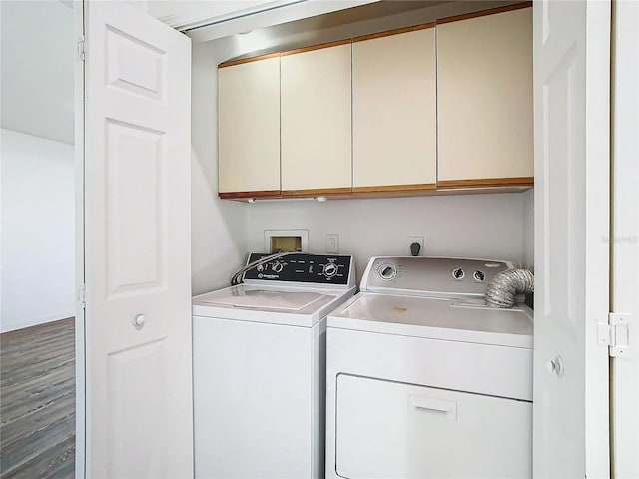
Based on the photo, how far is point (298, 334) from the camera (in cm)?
139

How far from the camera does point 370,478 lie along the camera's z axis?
1.32 meters

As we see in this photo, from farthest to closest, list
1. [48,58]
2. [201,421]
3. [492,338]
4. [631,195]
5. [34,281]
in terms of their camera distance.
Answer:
[34,281]
[48,58]
[201,421]
[492,338]
[631,195]

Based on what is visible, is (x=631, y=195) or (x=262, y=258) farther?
(x=262, y=258)

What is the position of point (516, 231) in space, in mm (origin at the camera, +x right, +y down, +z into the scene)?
(1022, -44, 1802)

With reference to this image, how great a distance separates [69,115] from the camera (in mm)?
2785

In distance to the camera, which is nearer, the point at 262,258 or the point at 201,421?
the point at 201,421

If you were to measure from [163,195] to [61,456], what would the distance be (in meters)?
1.73

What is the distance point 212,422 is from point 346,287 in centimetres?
92

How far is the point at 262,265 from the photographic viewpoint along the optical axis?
7.11ft

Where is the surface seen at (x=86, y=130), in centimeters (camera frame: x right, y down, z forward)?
(-78, -37, 117)

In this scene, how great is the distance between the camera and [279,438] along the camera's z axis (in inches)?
56.9

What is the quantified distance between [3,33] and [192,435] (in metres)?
2.52

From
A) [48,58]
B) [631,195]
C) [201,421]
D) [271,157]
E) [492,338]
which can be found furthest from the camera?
[48,58]

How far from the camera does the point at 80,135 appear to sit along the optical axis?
46.2 inches

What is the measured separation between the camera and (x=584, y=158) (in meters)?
0.70

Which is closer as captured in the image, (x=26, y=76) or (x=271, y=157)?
(x=271, y=157)

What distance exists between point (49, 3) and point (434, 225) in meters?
2.37

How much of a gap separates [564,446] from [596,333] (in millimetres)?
343

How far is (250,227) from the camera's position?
7.84 feet

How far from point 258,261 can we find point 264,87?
1006 mm

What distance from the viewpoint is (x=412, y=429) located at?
126cm

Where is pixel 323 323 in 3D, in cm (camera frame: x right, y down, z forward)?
(2, 36, 150)
